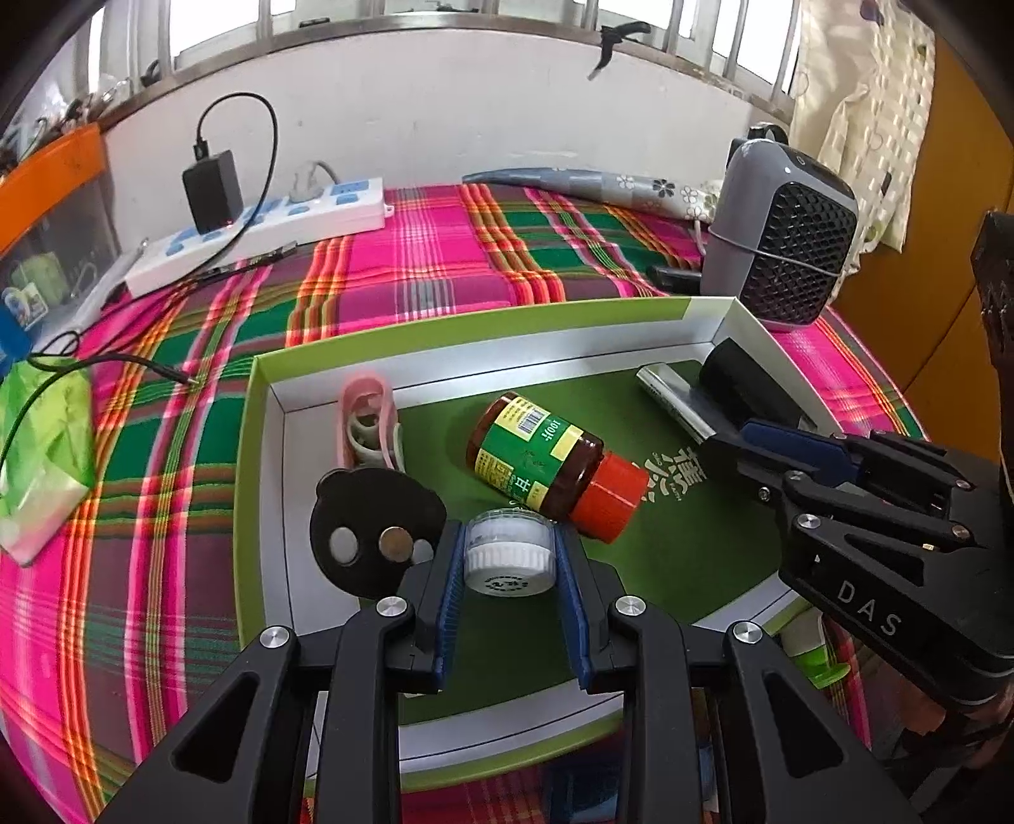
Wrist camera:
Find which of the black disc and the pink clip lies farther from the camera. pink clip
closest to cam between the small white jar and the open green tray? small white jar
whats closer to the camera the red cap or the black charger red cap
